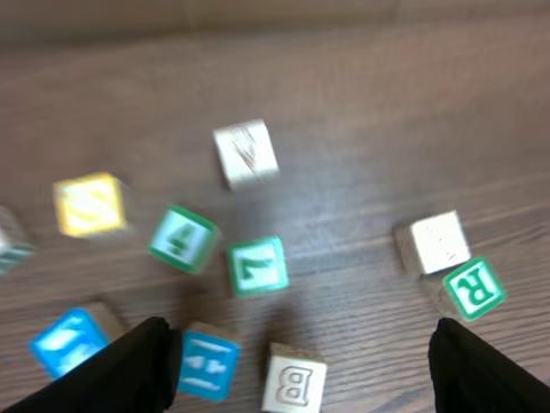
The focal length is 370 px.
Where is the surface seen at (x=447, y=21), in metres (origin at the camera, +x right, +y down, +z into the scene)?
(0.128, -0.137, 0.269)

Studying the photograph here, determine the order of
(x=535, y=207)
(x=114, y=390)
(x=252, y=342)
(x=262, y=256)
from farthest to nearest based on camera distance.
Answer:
(x=535, y=207) > (x=252, y=342) > (x=262, y=256) > (x=114, y=390)

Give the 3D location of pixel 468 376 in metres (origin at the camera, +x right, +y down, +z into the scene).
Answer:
(0.035, 0.031, 0.065)

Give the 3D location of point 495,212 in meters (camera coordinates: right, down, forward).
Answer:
(0.152, 0.004, 0.249)

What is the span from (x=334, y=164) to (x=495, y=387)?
0.197 metres

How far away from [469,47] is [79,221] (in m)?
0.284

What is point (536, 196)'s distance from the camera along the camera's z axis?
0.252 metres

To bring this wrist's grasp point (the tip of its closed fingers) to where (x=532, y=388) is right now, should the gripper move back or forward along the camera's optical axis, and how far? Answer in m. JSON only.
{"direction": "back", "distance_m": 0.038}

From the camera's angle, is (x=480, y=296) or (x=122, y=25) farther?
(x=122, y=25)

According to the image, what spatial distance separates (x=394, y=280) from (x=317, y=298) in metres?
0.052

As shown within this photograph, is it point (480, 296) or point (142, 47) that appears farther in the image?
point (142, 47)

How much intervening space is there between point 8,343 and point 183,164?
0.146m

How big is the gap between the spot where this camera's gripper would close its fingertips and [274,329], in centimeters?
14.2

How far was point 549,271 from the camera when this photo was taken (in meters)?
0.245

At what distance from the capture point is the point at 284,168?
0.806 feet

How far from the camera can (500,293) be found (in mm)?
209

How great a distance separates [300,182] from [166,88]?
10.8cm

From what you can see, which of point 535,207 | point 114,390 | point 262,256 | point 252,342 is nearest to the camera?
point 114,390

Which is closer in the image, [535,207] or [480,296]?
[480,296]

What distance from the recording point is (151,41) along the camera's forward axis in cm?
25.4

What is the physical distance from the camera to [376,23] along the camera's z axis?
0.870ft

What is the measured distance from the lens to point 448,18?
0.269m

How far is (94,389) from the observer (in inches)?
2.66

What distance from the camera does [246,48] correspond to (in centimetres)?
25.7

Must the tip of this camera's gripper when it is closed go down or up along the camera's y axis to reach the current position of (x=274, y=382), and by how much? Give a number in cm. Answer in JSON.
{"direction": "down", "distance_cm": 5.9}

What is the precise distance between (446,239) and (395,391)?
0.102m

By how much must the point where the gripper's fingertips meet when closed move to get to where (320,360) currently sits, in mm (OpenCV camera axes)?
(22, 52, 111)
